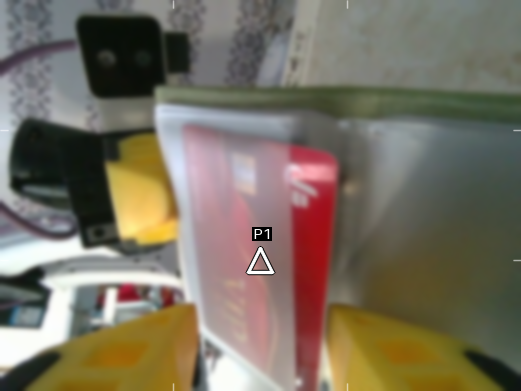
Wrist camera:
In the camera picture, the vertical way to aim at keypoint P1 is up.
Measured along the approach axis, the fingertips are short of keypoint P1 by 0.010 metres.
